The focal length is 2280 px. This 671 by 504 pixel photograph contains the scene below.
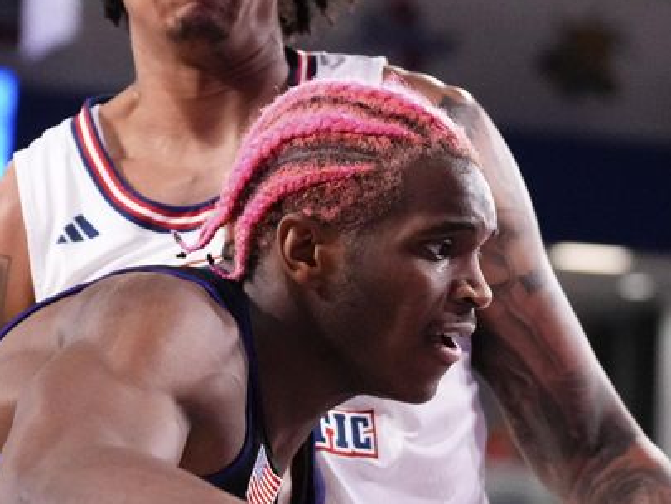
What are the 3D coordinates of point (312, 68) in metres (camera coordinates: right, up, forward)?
(-0.04, 0.28, 3.48)

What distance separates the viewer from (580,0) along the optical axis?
14219 millimetres

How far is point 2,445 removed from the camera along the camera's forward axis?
229 centimetres

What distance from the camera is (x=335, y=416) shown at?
330 cm

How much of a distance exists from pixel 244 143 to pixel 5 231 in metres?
1.06

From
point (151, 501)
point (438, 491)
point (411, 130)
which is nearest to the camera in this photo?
point (151, 501)

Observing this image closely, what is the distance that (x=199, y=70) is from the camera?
338 centimetres

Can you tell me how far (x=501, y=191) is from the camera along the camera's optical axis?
3382 mm

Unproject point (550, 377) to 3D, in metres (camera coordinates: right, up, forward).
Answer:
(0.31, -0.18, 3.36)

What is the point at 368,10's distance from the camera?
44.6 ft

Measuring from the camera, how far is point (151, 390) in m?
2.11

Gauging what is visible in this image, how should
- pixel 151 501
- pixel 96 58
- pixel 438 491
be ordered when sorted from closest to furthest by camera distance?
pixel 151 501 → pixel 438 491 → pixel 96 58

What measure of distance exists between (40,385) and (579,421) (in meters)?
1.39

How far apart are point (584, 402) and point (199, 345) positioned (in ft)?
3.98

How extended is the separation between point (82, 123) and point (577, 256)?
10588mm

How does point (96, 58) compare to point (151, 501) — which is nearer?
point (151, 501)

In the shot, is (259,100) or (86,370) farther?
(259,100)

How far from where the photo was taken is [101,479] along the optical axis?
1.96m

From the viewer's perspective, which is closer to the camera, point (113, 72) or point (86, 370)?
point (86, 370)

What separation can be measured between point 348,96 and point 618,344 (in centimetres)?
1387

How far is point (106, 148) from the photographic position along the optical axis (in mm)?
3420

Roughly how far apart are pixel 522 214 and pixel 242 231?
101 cm

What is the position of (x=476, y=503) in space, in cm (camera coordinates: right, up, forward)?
(21, -37, 342)
